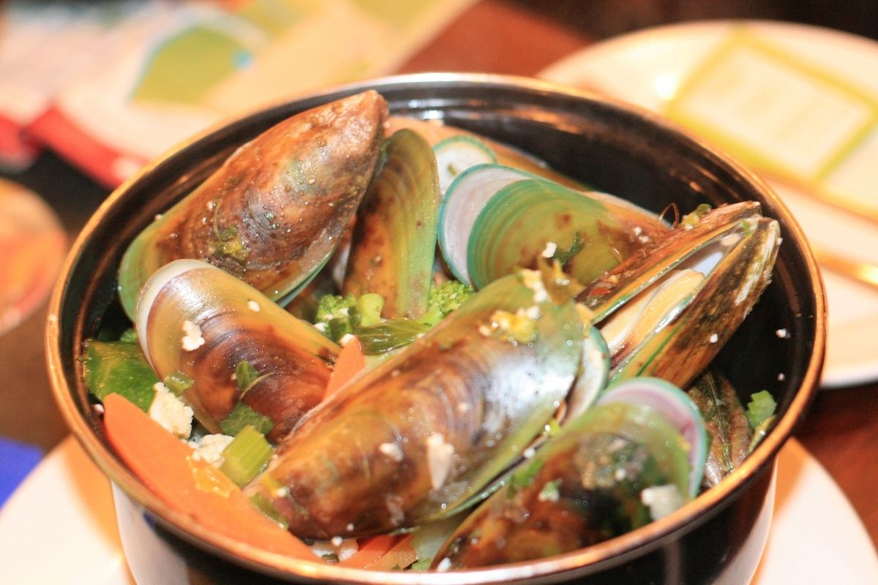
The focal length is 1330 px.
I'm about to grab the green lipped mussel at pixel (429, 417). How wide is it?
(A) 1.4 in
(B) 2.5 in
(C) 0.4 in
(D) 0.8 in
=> (A) 1.4 in
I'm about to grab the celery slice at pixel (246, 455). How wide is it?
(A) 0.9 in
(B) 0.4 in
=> (B) 0.4 in
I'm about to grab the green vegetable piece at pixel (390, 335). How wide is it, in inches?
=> 0.3 in
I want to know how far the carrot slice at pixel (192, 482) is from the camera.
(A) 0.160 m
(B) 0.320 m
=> (B) 0.320 m
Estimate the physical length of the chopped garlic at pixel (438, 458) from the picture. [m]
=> 0.013 m
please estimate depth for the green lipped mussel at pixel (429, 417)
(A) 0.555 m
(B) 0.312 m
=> (B) 0.312 m
